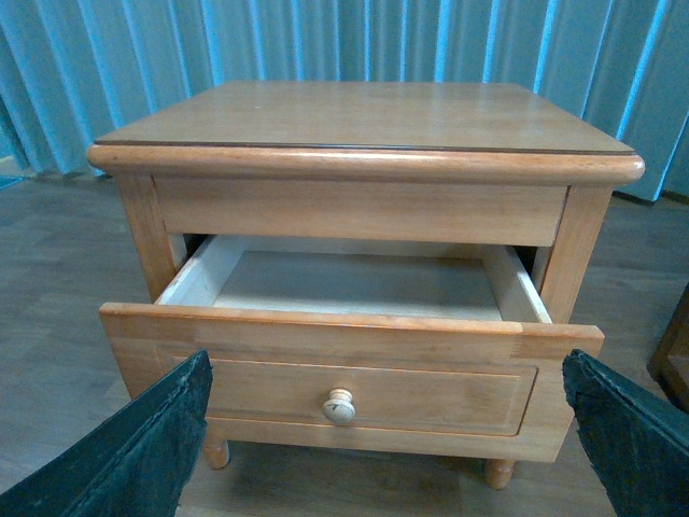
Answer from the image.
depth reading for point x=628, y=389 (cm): 8.1
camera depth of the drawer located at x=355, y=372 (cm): 33.0
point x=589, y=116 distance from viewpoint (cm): 148.2
